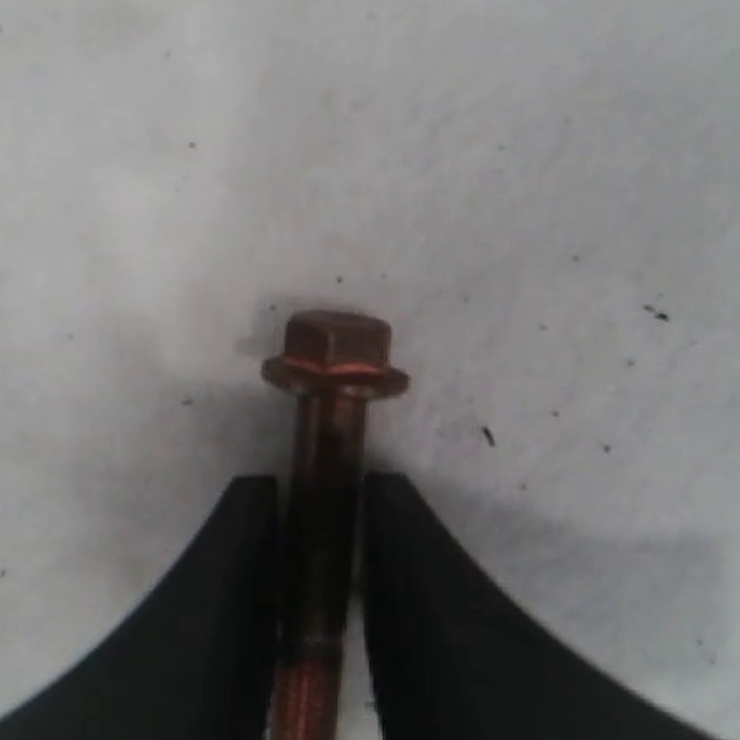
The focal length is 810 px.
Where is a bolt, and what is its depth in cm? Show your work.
Pixel: (332, 365)
Endpoints: (333, 311), (341, 664)
Apparent size = sqrt((341 - 333)^2 + (664 - 311)^2) = 353 px
Real size: about 4.8 cm
Depth = focal length * real size / apparent size = 810 * 4.8 / 353 = 11.0 cm
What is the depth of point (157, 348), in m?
0.118
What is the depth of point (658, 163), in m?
0.116
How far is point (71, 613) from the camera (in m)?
0.121
